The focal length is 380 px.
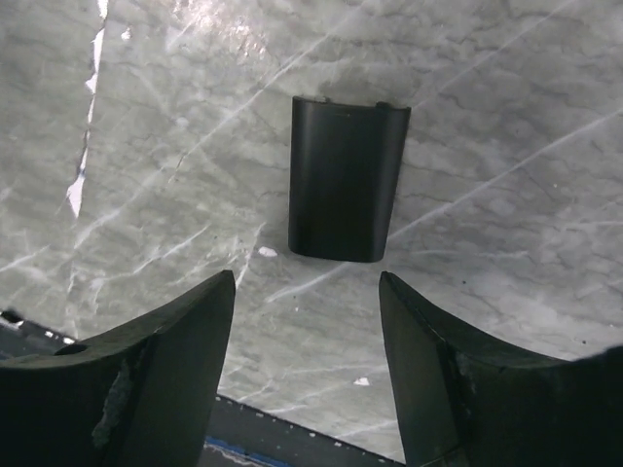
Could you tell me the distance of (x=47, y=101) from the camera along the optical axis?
142 mm

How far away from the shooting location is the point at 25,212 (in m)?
0.177

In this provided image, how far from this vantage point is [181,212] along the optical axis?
16.6cm

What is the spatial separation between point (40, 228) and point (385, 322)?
16.8 cm

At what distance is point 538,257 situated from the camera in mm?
157

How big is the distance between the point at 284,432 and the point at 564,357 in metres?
0.187

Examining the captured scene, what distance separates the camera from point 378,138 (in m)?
0.128

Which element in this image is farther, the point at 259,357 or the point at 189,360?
the point at 259,357

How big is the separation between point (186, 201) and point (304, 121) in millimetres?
66

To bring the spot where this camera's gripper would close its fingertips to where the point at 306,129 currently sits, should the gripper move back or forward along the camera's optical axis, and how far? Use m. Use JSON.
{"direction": "back", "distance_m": 0.020}

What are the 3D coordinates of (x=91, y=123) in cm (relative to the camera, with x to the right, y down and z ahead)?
(-8.7, -4.1, 14.5)

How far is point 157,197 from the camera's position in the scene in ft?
0.533

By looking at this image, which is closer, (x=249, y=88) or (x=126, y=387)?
(x=126, y=387)

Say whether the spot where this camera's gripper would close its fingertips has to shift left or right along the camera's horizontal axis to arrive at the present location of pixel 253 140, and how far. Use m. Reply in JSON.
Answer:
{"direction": "left", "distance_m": 0.019}

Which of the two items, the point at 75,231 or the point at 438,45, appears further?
the point at 75,231

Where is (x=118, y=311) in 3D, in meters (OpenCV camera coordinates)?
(-0.113, 0.045, 0.214)

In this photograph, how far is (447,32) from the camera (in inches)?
4.44

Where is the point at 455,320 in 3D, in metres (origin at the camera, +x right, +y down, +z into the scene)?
(0.034, 0.022, 0.094)

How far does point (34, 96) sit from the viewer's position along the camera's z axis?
0.141 m

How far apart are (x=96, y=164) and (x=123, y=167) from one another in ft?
0.037

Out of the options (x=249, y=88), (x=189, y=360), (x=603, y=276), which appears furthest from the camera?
(x=603, y=276)

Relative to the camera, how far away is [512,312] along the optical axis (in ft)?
0.582

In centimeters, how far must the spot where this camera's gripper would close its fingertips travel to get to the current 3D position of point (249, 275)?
4.4

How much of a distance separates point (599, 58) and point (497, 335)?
12.7cm

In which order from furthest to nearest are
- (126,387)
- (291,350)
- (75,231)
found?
(291,350) → (75,231) → (126,387)

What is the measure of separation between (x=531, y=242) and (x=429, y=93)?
0.076 m

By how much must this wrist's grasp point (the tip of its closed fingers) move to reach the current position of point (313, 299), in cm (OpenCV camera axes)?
(0.3, 1.5, 3.9)
